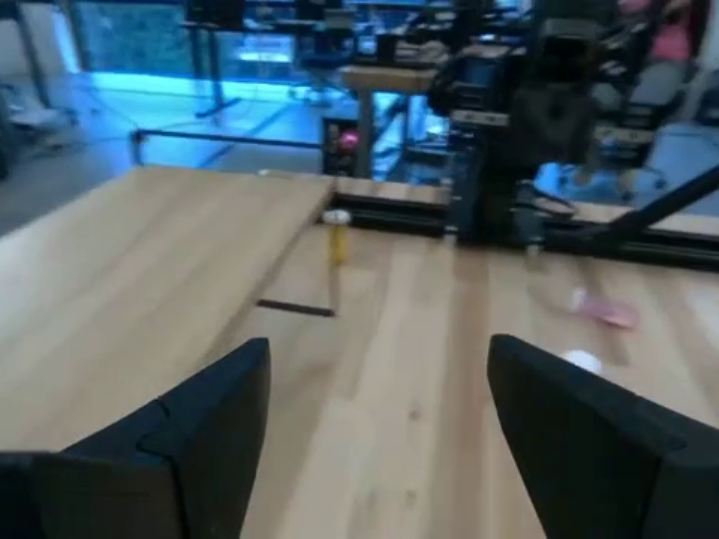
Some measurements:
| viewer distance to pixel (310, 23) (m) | 3.82 |
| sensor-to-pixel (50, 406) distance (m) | 0.20 |
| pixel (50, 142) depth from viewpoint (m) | 3.52 |
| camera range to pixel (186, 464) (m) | 0.06 |
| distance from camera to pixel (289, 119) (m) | 4.09 |
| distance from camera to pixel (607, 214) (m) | 0.74 |
